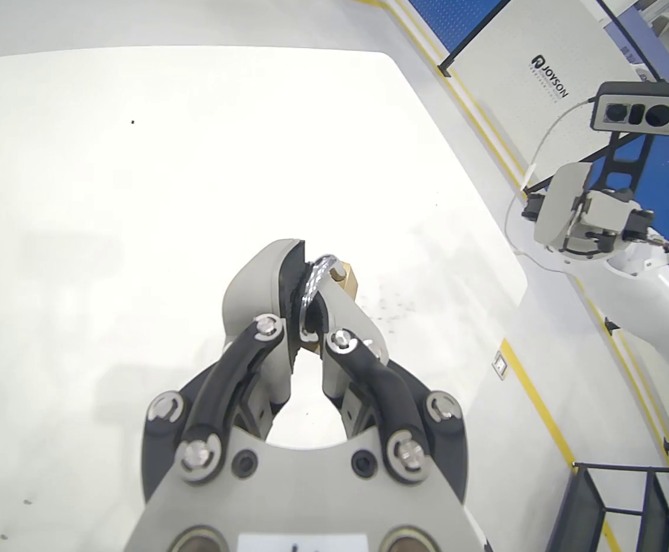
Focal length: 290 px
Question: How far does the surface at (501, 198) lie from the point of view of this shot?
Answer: The camera sees the surface at (501, 198) at a depth of 259.2 cm.

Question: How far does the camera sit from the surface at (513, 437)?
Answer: The distance from the camera to the surface at (513, 437) is 157.0 cm.

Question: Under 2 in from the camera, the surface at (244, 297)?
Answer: no

